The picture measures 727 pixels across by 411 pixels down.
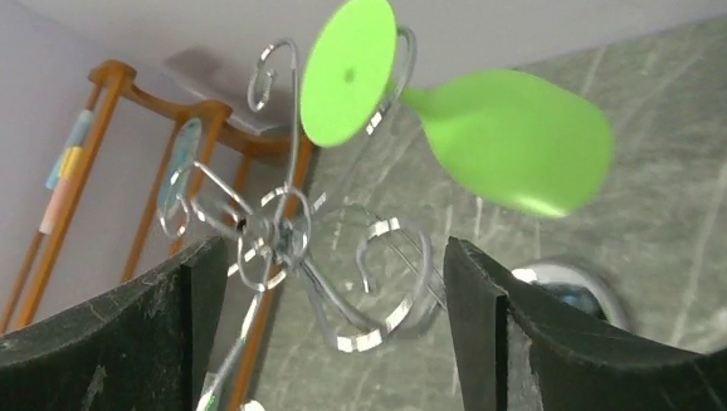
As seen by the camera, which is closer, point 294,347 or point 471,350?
point 471,350

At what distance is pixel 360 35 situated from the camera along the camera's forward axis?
0.837 feet

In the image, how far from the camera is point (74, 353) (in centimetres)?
7.4

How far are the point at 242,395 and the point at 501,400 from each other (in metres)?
0.726

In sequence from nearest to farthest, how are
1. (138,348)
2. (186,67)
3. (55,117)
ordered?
(138,348), (55,117), (186,67)

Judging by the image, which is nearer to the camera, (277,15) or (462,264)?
(462,264)

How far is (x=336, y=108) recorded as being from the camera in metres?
0.254

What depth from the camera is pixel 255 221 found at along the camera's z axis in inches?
10.94

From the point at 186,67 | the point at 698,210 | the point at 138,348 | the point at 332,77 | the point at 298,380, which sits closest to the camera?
the point at 138,348

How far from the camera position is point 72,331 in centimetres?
8.4

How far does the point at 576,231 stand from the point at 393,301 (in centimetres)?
22.7

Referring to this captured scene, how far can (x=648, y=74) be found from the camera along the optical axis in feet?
1.689

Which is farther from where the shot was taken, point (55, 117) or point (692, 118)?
point (55, 117)

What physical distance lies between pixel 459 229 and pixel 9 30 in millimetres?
669

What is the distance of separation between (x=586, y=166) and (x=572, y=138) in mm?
20

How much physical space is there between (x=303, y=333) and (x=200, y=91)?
1.508 ft

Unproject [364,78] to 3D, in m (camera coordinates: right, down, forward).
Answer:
(0.000, -0.057, 0.244)

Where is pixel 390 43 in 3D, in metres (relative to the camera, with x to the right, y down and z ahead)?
(0.012, -0.070, 0.231)

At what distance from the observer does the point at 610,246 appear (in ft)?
1.602

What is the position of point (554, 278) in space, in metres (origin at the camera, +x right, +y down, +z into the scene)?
(0.170, 0.065, 0.492)

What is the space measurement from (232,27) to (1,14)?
0.331 metres

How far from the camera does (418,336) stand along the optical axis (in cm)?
60.7

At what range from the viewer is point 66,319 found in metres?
0.091
